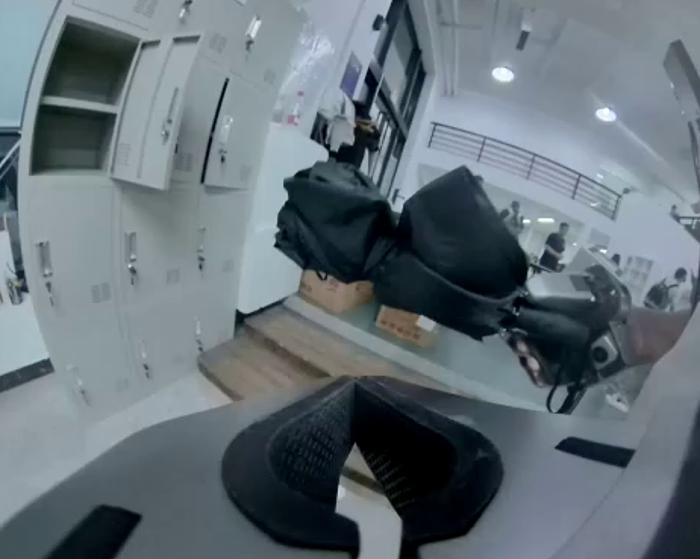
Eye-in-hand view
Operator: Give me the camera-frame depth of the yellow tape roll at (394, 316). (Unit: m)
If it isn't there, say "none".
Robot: none
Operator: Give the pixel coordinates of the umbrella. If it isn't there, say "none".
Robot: (441, 258)
